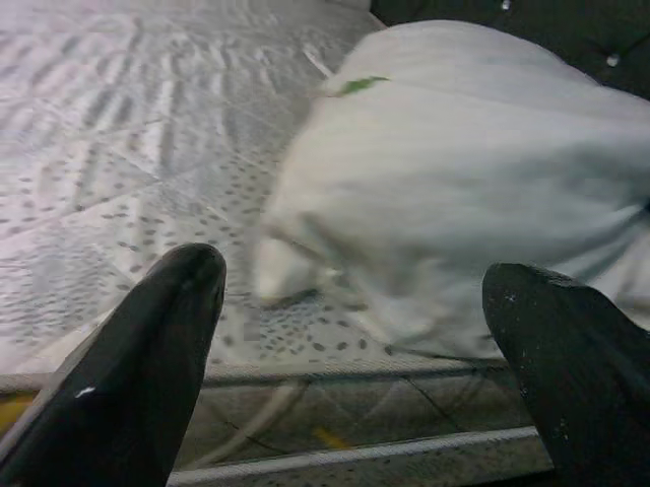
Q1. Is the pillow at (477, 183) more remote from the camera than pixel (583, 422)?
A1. yes

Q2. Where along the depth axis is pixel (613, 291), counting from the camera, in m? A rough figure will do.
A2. 0.24 m

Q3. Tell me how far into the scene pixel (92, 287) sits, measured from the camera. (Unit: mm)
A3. 278 mm

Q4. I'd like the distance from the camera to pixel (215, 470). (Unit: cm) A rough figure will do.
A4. 27 cm

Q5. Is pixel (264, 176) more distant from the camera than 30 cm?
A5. yes

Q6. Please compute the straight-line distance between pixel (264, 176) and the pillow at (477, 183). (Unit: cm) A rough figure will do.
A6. 25 cm

